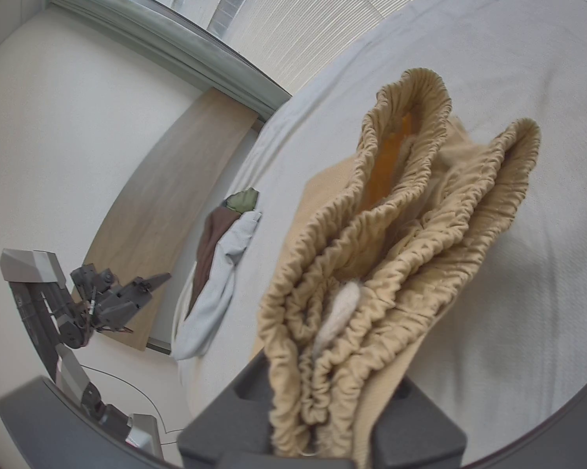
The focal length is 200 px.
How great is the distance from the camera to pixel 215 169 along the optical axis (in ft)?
3.518

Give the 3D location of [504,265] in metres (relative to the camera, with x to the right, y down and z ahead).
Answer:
(0.116, 0.020, 0.076)

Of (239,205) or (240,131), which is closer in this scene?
(239,205)

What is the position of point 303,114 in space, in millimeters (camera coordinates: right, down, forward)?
(24, -355, 545)

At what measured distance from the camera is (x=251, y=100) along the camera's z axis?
3.845 feet

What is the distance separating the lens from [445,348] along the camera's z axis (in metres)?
0.089

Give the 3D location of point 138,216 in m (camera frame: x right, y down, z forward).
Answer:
(-0.732, -0.073, 0.840)

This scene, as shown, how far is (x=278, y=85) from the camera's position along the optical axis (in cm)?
111.4

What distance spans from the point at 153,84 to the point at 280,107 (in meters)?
0.868

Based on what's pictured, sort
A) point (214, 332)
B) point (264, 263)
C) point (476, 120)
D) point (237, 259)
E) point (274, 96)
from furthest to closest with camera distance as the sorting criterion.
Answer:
point (274, 96) → point (237, 259) → point (214, 332) → point (264, 263) → point (476, 120)

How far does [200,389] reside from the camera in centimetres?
35.1

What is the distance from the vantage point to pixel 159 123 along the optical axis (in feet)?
3.262

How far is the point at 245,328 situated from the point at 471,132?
1.198 ft

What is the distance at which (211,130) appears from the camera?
3.604 ft

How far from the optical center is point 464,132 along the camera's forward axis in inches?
4.62

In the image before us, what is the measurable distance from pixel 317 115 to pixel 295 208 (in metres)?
0.300

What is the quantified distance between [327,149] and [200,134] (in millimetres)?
1040

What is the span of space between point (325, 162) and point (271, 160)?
34.5cm

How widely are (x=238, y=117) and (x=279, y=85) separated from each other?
1.109 feet

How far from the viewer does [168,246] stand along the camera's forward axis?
0.889 metres

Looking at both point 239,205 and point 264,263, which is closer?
point 264,263

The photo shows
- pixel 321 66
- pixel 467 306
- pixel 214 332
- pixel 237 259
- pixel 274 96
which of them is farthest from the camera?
pixel 274 96

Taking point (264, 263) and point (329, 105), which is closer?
point (264, 263)
